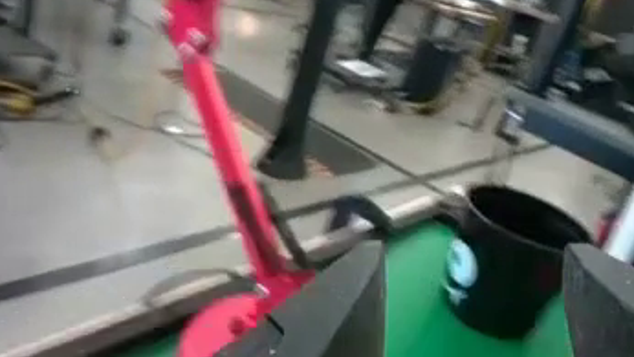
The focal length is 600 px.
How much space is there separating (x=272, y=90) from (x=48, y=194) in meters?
1.970

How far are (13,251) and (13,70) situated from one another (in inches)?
60.55

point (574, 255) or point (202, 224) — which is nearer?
point (574, 255)

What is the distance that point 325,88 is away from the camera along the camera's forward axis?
178.00 inches

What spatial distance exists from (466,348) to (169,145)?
251.9cm

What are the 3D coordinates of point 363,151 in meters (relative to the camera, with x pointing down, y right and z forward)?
(-0.162, 0.287, 3.523)

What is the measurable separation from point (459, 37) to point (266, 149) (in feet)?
9.120

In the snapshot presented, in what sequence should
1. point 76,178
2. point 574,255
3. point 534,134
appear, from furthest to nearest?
point 76,178 > point 534,134 > point 574,255

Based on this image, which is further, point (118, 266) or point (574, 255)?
point (118, 266)

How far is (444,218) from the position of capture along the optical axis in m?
0.801

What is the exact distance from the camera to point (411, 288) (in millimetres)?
630

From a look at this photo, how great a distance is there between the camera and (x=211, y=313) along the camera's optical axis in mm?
473

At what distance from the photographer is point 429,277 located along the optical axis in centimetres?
66.0

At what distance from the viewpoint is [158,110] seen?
10.688ft

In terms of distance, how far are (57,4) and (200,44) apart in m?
4.393

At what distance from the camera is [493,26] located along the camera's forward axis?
5074 millimetres

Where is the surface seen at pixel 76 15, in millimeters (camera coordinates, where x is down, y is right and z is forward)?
(-1093, -1578, 4270)

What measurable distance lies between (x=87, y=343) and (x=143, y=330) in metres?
0.039

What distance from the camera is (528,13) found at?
4.921m

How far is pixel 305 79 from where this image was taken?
9.154 feet

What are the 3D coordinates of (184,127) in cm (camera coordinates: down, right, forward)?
(-25.9, -64.8, 314.5)

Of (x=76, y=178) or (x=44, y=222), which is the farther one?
(x=76, y=178)

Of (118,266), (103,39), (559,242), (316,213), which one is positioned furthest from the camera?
(103,39)
